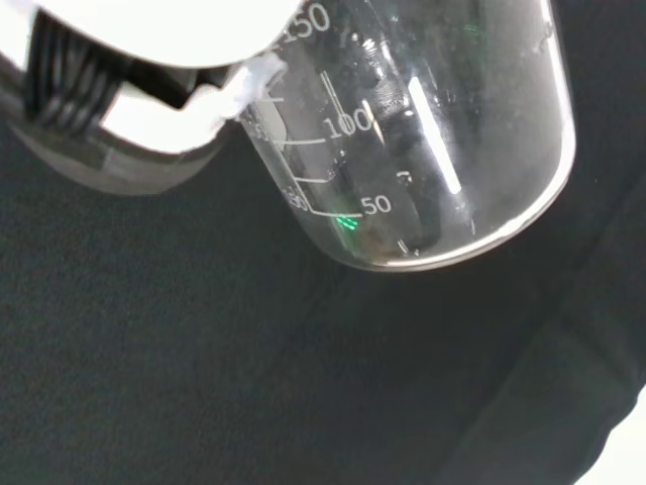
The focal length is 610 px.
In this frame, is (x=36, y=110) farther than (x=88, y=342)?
No

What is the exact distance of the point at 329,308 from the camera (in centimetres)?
34.8

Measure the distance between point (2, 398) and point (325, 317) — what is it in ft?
0.535

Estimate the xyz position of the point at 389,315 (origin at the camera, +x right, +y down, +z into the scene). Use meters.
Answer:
(0.039, 0.045, 0.380)

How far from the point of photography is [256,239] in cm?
30.1

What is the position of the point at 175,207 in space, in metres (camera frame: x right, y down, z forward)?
(-0.066, -0.016, 0.271)

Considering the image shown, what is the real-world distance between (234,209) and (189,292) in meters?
0.045

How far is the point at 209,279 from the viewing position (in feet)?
0.971

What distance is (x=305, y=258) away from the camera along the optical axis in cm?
32.3

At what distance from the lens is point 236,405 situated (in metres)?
0.340

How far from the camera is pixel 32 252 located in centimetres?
24.5

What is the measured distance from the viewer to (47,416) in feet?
0.918

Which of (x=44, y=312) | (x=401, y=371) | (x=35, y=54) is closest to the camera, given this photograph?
(x=35, y=54)

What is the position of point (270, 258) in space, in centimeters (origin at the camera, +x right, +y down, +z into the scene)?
(-2.8, 0.7, 31.0)

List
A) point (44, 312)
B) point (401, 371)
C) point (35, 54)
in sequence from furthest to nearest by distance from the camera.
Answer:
1. point (401, 371)
2. point (44, 312)
3. point (35, 54)

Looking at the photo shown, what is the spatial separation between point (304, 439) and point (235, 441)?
0.050m

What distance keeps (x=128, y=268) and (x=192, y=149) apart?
0.509 ft

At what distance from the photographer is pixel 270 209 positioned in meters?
0.299

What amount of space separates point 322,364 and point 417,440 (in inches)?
5.24

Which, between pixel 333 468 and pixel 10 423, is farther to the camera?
pixel 333 468

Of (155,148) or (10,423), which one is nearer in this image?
(155,148)

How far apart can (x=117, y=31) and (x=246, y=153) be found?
0.553 ft

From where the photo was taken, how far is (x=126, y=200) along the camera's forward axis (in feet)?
0.849
